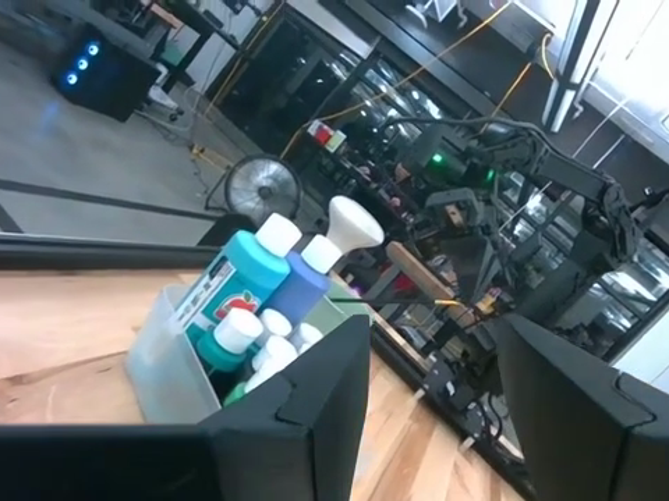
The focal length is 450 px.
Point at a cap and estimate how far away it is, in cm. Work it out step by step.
Pixel: (278, 235)
Edges: (263, 223), (292, 247)
Size in pixels = √((292 − 263)² + (247 − 223)²) = 38 px
Real size ≈ 2.8 cm
Distance = focal length × real size ÷ size in pixels = 450 × 2.8 ÷ 38 = 33.2 cm
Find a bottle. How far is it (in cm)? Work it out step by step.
Pixel: (247, 272)
Edges: (215, 259), (264, 300)
Size in pixels = √((264 − 215)² + (300 − 259)²) = 64 px
Real size ≈ 4.6 cm
Distance = focal length × real size ÷ size in pixels = 450 × 4.6 ÷ 64 = 32.3 cm
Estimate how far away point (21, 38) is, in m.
3.21
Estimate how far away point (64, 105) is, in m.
2.89
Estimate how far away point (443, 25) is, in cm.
453.8
